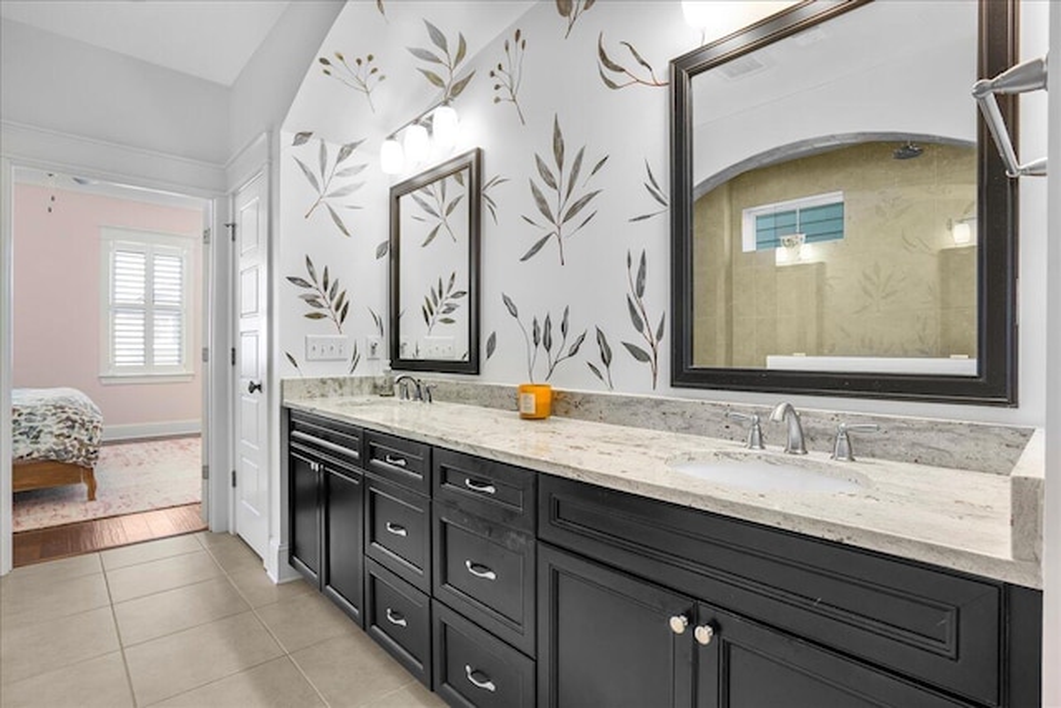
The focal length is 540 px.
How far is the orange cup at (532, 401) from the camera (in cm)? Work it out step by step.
Edges: (535, 383), (535, 419)
True size ≈ 13.3 cm
Size in pixels = 419 − 383 = 36 px
Distance = focal length × true size / size in pixels = 540 × 13.3 / 36 = 199.5 cm
